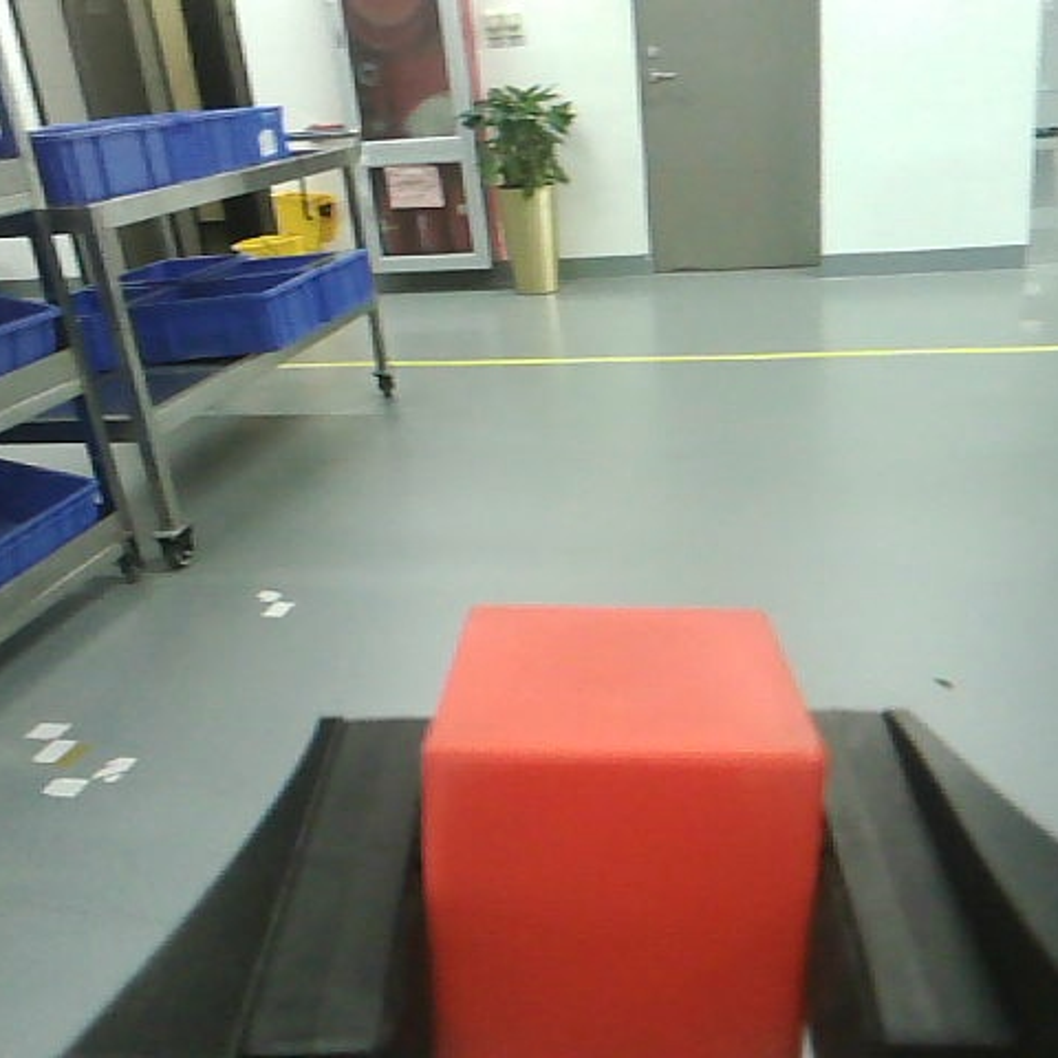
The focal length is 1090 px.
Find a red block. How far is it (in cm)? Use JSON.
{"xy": [624, 761], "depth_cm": 8.8}
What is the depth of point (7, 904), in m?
1.61
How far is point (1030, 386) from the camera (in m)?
3.35
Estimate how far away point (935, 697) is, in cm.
186.5
